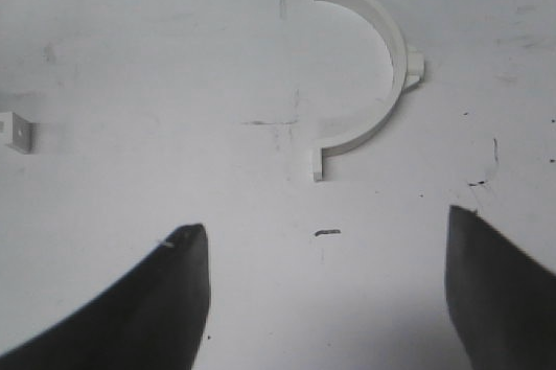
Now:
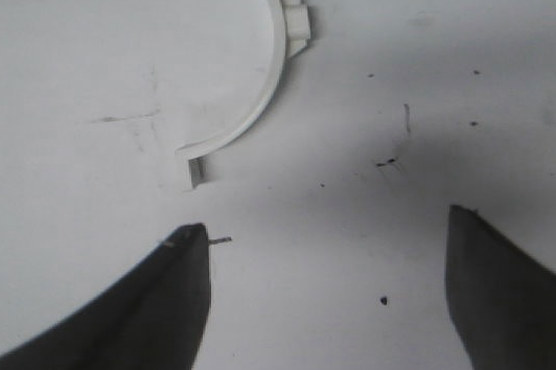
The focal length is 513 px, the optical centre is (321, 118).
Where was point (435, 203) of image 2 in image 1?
[520, 225]
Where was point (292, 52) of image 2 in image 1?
[407, 84]
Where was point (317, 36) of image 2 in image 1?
[425, 80]
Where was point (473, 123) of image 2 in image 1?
[552, 161]
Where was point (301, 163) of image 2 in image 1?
[405, 175]
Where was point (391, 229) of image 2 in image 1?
hidden
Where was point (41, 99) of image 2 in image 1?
[212, 102]
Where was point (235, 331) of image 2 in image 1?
[334, 317]
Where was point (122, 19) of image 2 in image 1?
[282, 54]
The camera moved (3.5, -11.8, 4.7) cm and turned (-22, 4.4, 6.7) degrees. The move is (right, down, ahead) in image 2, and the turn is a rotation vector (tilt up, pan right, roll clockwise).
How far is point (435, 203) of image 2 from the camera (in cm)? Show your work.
Match in image 1: (520, 225)
Lens distortion: small
Corrected for the turn = (520, 225) rotated by (22, -4.4, -6.7) degrees = (475, 4)
Disparity in y = 4 - 203 = -199 px
Pixels from centre = 4 - 118 = -114 px
Depth = (focal length * move down - pixels from centre * move ahead) / disparity = (513 * (-11.8) - (-114) * 4.7) / (-199) = (-6053.4 - (-535.8)) / (-199) = -5517.6 / (-199) = 27.7 cm
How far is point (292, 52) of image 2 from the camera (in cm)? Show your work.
Match in image 1: (407, 84)
Lens distortion: small
Corrected for the turn = (407, 84) rotated by (22, -4.4, -6.7) degrees = (356, -137)
Disparity in y = -137 - 52 = -189 px
Pixels from centre = -137 - 118 = -255 px
Depth = (focal length * move down - pixels from centre * move ahead) / disparity = (513 * (-11.8) - (-255) * 4.7) / (-189) = (-6053.4 - (-1198.5)) / (-189) = -4854.9 / (-189) = 25.7 cm
